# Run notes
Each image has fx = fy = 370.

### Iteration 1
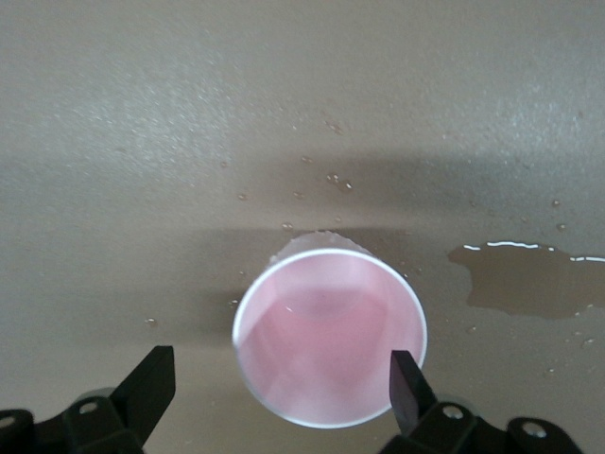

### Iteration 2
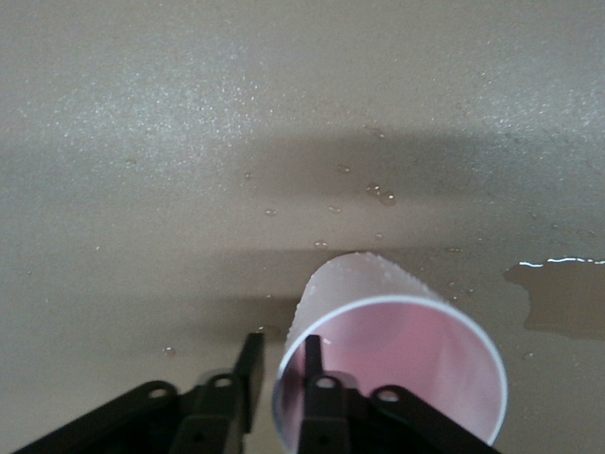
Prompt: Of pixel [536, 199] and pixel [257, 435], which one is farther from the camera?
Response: pixel [257, 435]

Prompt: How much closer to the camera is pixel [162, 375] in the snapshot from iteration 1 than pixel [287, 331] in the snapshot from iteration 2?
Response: 2.6 inches

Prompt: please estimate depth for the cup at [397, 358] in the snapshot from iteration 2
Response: 7.4 inches

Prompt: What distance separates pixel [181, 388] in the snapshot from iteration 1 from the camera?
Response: 9.5 inches

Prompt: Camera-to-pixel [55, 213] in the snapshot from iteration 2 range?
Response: 7.5 inches

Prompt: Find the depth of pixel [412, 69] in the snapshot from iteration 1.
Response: 8.0 inches

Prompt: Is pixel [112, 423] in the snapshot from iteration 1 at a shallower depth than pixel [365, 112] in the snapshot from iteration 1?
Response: yes

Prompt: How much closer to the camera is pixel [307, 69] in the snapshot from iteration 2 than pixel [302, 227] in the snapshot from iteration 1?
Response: 1.8 inches

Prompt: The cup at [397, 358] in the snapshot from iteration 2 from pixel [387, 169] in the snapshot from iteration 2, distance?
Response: 3.8 inches

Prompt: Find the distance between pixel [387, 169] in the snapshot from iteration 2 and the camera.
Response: 7.3 inches

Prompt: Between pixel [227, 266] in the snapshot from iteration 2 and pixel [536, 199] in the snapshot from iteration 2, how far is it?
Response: 6.5 inches

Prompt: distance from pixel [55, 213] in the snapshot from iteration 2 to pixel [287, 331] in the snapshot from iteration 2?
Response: 5.4 inches

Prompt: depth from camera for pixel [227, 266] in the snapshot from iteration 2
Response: 7.7 inches

